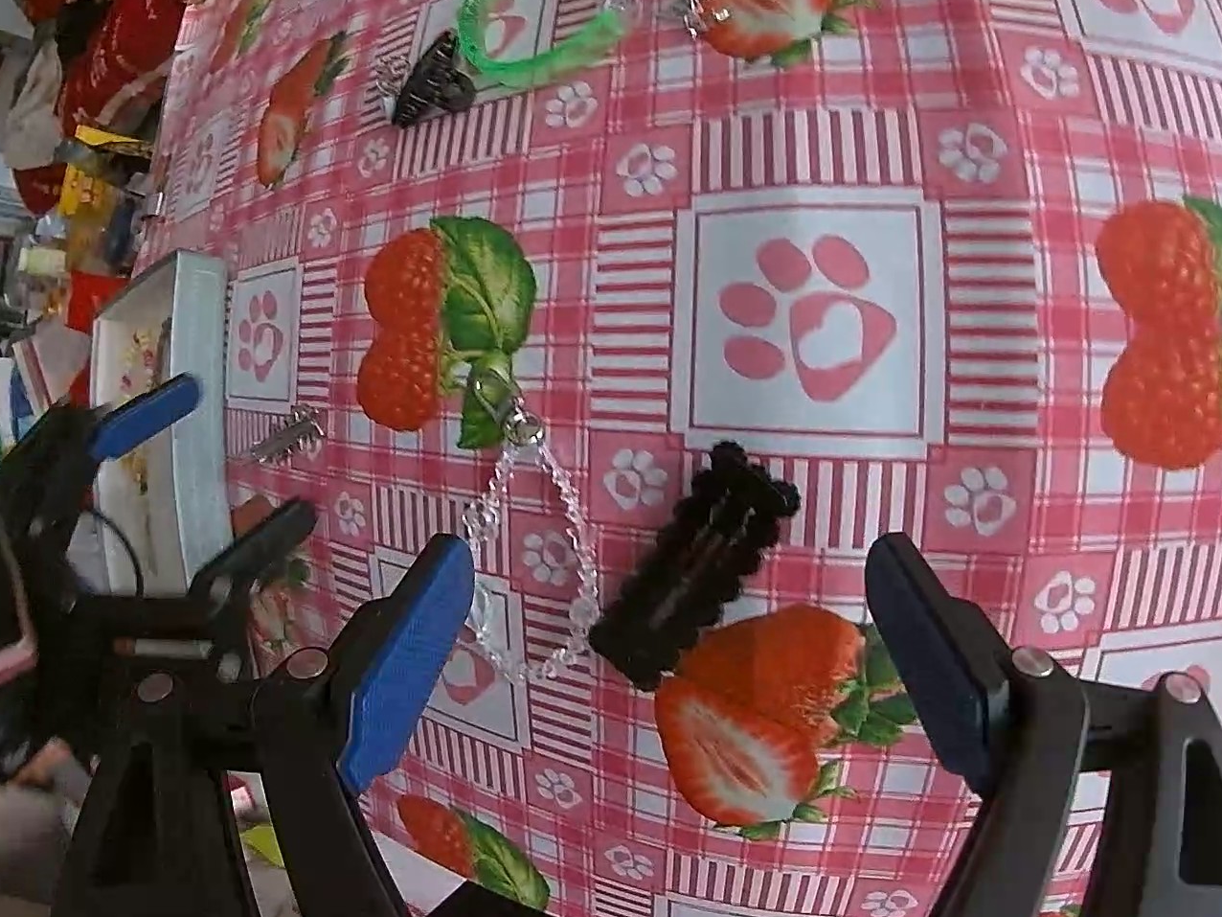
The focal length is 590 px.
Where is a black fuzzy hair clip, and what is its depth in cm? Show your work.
Position in the image: (695, 565)
Edge pixels: (654, 544), (734, 598)
Size in pixels = √((734 − 654)² + (598 − 544)²) = 97 px
Physical size ≈ 2.8 cm
Depth = focal length × physical size ÷ size in pixels = 590 × 2.8 ÷ 97 = 17.0 cm
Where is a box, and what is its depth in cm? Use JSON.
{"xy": [195, 404], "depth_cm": 19.7}
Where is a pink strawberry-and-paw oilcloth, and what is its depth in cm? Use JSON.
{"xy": [806, 308], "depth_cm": 15.6}
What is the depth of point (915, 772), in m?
0.139
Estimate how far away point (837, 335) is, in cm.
15.3
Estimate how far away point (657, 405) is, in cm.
17.1
